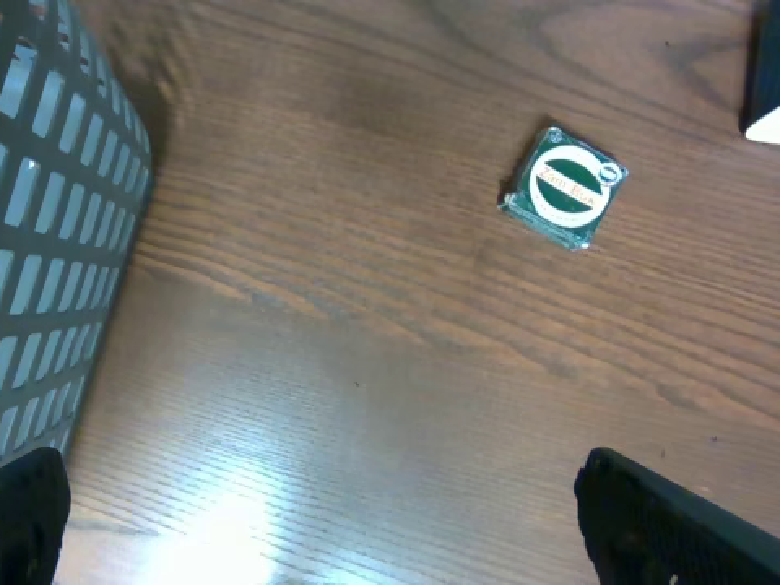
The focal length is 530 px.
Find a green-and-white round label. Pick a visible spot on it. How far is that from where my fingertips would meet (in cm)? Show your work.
Where the fingertips would meet: pixel (312, 480), depth ≈ 9.5 cm
Green-and-white round label: pixel (571, 177), depth ≈ 35.7 cm
Forward = object depth − fingertip depth = 35.7 − 9.5 = 26.2 cm
Right of the fingertips ≈ 17.3 cm
Down from the fingertips ≈ -11.3 cm
Straight-line distance = √(forward² + right² + down²) = √(26.2² + 17.3² + (-11.3)²) = 33.4 cm
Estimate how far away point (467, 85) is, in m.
0.387
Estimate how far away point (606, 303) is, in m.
0.378
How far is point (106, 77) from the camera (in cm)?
25.9
